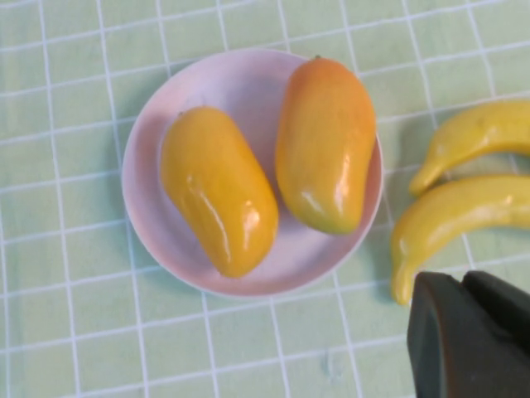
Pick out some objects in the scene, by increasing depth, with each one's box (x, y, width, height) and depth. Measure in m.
- yellow mango: [275, 57, 101, 177]; 0.318 m
- yellow mango: [160, 106, 118, 172]; 0.322 m
- yellow banana: [391, 175, 139, 129]; 0.328 m
- yellow banana: [409, 100, 121, 96]; 0.341 m
- pink plate: [123, 49, 260, 249]; 0.389 m

